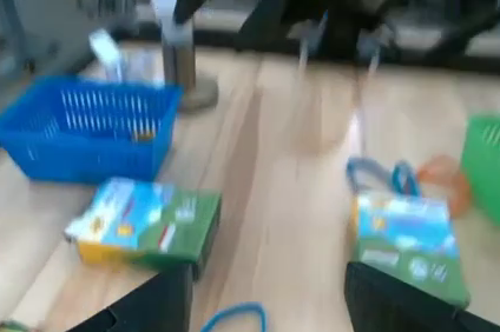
Seen from the gripper's frame, the fingertips reach the blue bin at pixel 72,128 by moving 19.7 cm left, 0.1 cm up and 33.9 cm forward.
Along the tool axis, the box at pixel 145,225 sits beyond the tool tip by 17.6 cm.
With respect to the fingers, the box at pixel 145,225 is located on the left.
